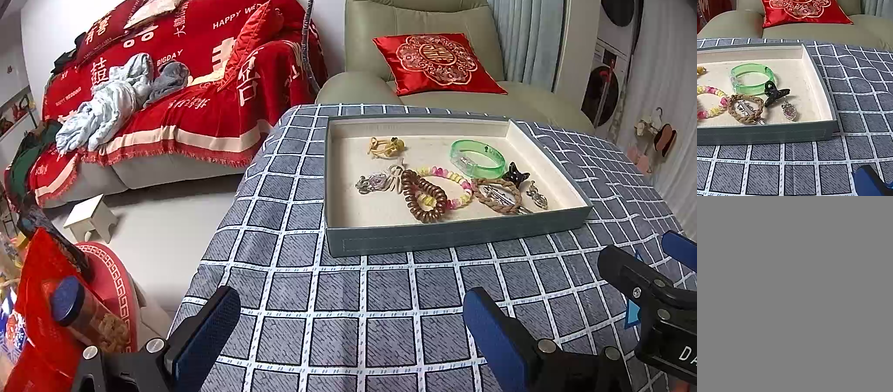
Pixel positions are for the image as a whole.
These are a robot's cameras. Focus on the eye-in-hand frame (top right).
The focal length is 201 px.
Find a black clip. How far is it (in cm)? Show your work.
Pixel: (775, 93)
Edges: (767, 81), (778, 99)
Size in pixels = √((778 − 767)² + (99 − 81)²) = 21 px
Real size ≈ 3.1 cm
Depth = focal length × real size ÷ size in pixels = 201 × 3.1 ÷ 21 = 29.7 cm
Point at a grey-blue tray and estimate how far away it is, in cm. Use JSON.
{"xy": [723, 136], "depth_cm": 22.5}
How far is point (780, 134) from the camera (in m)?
0.226
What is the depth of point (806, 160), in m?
0.221
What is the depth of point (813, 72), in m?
0.314
